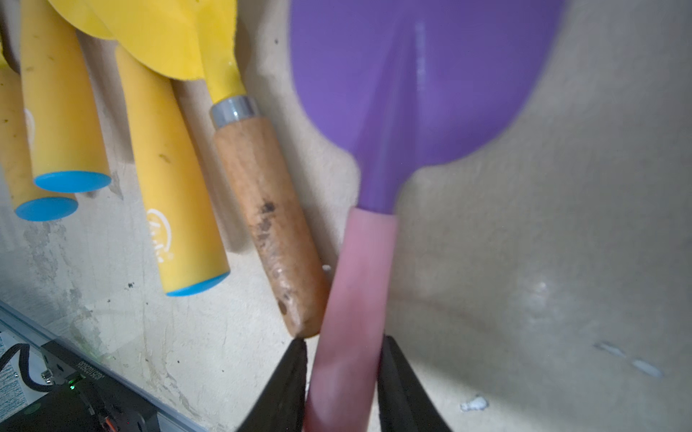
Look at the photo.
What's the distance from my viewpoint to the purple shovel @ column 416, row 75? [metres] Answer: 0.074 metres.
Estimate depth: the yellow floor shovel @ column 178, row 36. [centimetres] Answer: 9.5 centimetres.
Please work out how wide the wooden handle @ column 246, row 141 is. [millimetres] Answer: 20 millimetres.
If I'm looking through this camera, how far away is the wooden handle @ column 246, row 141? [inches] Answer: 3.3 inches.
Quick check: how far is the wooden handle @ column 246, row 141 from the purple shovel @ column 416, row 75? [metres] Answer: 0.059 metres.
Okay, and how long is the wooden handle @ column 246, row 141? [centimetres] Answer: 7.6 centimetres.
